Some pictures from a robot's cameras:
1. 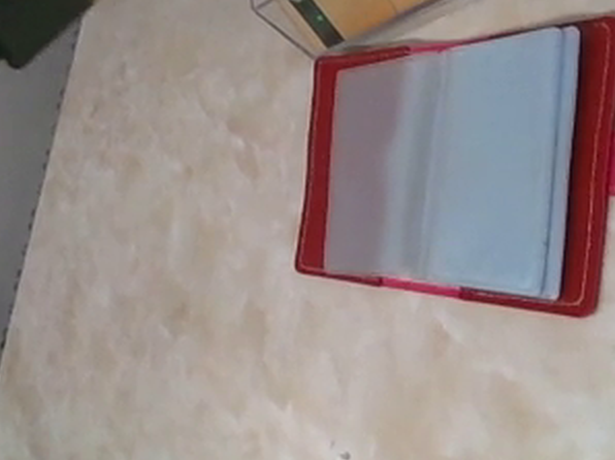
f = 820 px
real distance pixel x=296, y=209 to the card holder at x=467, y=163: 11.9 centimeters.
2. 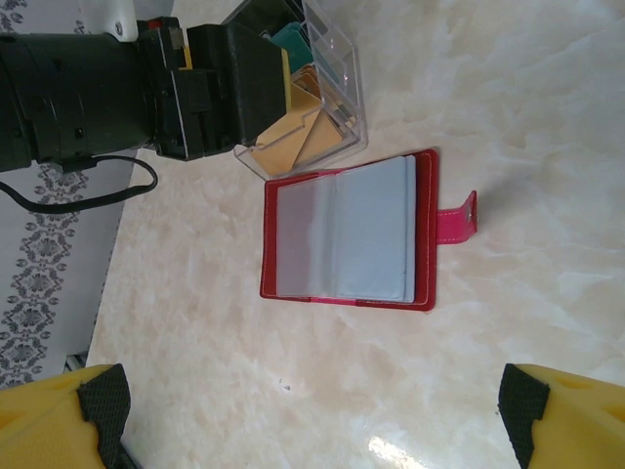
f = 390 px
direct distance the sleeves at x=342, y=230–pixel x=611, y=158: 16.1 centimeters.
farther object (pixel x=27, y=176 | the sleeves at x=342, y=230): Pixel x=27, y=176.
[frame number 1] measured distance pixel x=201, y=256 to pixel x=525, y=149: 23.5 centimeters.
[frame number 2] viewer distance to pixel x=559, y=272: 19.2 centimeters.
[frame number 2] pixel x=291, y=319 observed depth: 31.4 centimeters.
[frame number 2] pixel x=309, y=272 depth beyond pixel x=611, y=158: 11.4 centimeters.
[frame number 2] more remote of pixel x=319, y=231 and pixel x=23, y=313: Pixel x=23, y=313.
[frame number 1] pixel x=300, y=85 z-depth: 41.9 centimeters.
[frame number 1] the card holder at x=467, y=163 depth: 30.8 centimeters.
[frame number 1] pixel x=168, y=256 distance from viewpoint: 50.3 centimeters.
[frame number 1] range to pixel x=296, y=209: 40.6 centimeters.
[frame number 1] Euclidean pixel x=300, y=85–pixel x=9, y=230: 46.1 centimeters.
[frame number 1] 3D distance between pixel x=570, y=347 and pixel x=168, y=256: 28.8 centimeters.
